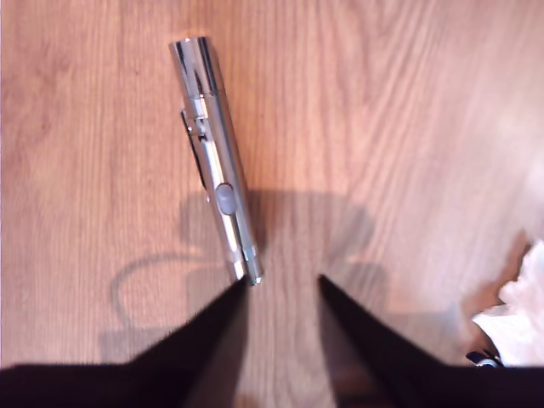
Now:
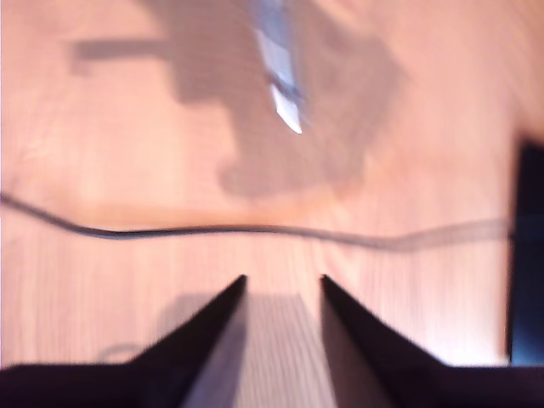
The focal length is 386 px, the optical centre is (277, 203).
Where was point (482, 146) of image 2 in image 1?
out of view
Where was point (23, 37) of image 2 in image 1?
out of view
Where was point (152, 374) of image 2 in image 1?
on the gripper
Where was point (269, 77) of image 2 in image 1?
out of view
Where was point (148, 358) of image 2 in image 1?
on the gripper
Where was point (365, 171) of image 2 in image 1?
out of view
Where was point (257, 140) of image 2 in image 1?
out of view
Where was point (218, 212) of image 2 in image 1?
out of view
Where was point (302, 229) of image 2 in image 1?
out of view
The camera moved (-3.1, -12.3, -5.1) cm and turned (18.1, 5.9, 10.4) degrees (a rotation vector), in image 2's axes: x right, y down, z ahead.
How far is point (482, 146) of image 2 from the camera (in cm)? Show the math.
Same point in image 1: out of view, so can't triangulate
Depth ~ 29.7 cm
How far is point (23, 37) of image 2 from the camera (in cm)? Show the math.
Same point in image 1: out of view, so can't triangulate
Depth ~ 19.9 cm
